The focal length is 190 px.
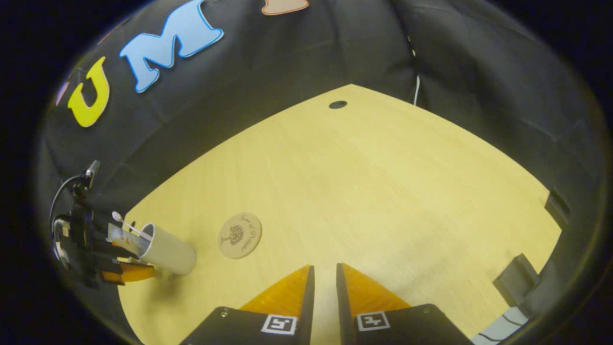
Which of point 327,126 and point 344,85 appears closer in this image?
point 327,126

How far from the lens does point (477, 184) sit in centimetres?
21.3

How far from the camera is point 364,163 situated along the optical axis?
33.5 centimetres

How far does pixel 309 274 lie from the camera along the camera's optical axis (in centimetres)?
12.5

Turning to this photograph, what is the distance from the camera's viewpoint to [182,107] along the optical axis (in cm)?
50.6

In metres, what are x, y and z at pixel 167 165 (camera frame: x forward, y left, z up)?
(0.609, 0.553, 0.045)

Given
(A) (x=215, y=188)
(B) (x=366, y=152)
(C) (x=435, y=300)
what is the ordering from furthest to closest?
1. (A) (x=215, y=188)
2. (B) (x=366, y=152)
3. (C) (x=435, y=300)

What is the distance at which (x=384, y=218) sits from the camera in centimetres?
24.3

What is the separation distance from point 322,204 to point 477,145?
1.128 feet

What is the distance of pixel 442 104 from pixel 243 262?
79.1 cm

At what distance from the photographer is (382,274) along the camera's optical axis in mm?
186

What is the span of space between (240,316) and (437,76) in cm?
78.0

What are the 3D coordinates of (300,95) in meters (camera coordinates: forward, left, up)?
(0.645, 0.026, 0.319)

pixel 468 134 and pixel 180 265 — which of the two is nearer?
pixel 180 265

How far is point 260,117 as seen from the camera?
64.9 centimetres

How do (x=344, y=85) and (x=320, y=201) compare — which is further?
(x=344, y=85)

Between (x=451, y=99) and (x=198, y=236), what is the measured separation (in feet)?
2.825

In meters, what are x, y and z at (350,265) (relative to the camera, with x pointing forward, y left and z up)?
(0.212, -0.055, -0.134)

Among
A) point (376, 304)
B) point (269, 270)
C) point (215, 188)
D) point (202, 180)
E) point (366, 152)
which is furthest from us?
point (202, 180)

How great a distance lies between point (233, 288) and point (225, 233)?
119mm

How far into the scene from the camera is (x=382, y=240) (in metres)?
0.220

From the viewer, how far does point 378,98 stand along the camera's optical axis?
20.71 inches

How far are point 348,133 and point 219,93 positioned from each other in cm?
44.3
